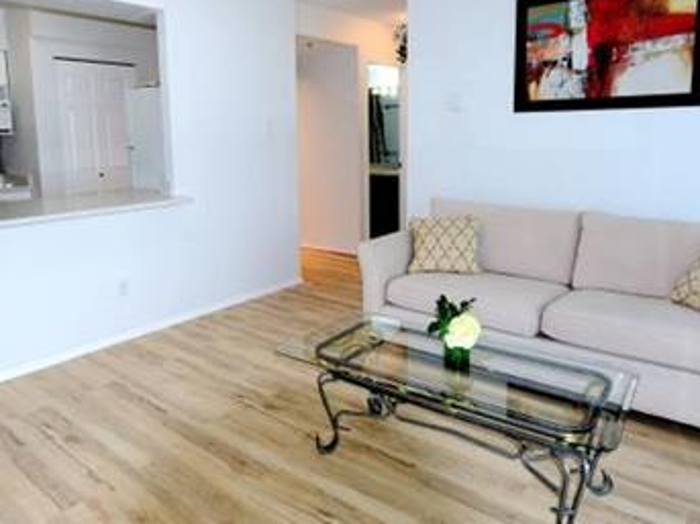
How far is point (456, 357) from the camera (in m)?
2.096
